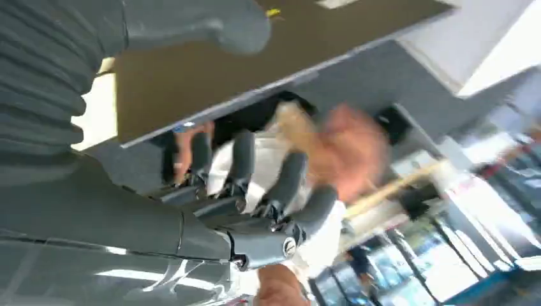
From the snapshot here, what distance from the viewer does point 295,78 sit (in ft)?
0.85

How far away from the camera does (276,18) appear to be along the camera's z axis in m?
0.33

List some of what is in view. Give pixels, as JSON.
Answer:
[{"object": "card", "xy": [295, 127]}]
